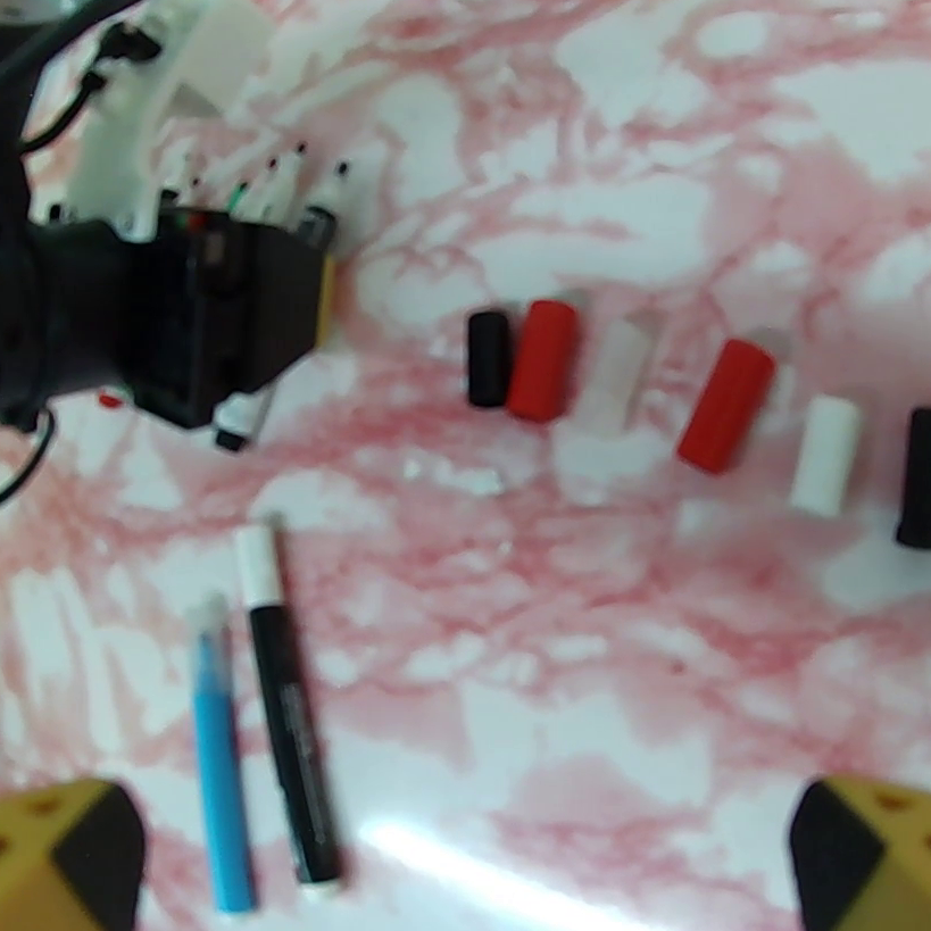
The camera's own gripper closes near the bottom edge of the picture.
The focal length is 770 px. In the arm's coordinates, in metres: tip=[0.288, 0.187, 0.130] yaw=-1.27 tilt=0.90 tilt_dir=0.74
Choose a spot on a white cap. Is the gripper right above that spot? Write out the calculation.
White cap: pixel (260, 567)
Going straight down, the gripper lands at: (690, 762)
Error right in the image ≈ -0.151 m
Error up in the image ≈ 0.069 m
Image right, in the arm's axes = (cos(yaw), sin(yaw)) = (cos(-1.27), sin(-1.27)) = (0.296, -0.955)
Image up, in the arm's axes = (-sin(yaw), cos(yaw)) = (0.955, 0.296)
Move = error right × image right + error up × image up = -0.151 × (0.296, -0.955) + 0.069 × (0.955, 0.296) = (0.021, 0.165) m
Goal = tip + move = (0.288, 0.187) + (0.021, 0.165) = (0.309, 0.352) m
Length of the move = √(0.021² + 0.165²) = 0.166 m
Lined up (within 0.02 m)? 0.166 ≥ 0.02, so no
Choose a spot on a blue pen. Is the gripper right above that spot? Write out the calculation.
Blue pen: pixel (224, 764)
Going straight down, the gripper lands at: (690, 762)
Error right in the image ≈ -0.176 m
Error up in the image ≈ -0.007 m
Image right, in the arm's axes = (cos(yaw), sin(yaw)) = (cos(-1.27), sin(-1.27)) = (0.296, -0.955)
Image up, in the arm's axes = (-sin(yaw), cos(yaw)) = (0.955, 0.296)
Move = error right × image right + error up × image up = -0.176 × (0.296, -0.955) + (-0.007) × (0.955, 0.296) = (-0.059, 0.166) m
Goal = tip + move = (0.288, 0.187) + (-0.059, 0.166) = (0.229, 0.353) m
Length of the move = √((-0.059)² + 0.166²) = 0.176 m
Lined up (within 0.02 m)? 0.176 ≥ 0.02, so no
